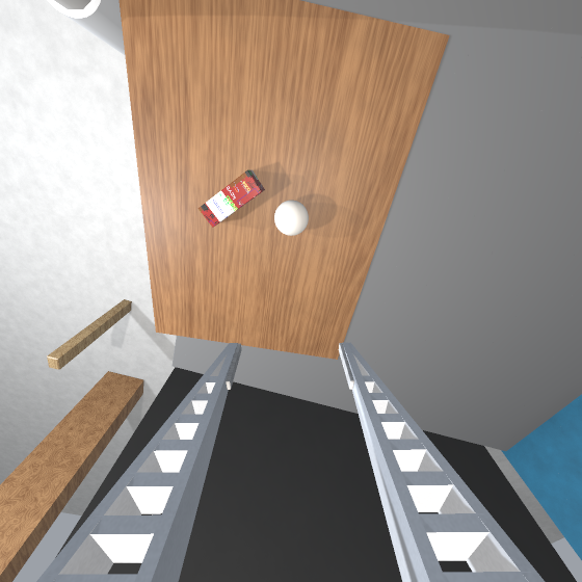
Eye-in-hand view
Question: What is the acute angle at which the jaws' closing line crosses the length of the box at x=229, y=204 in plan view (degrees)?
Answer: Around 33 degrees.

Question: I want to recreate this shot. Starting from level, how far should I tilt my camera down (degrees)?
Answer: Around 63 degrees.

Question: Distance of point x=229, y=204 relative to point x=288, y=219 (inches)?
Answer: Around 3.8 inches.

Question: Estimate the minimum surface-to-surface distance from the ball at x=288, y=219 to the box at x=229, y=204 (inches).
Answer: Around 1.3 inches.

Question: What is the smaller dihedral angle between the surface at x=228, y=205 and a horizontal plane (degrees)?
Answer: Around 0 degrees.

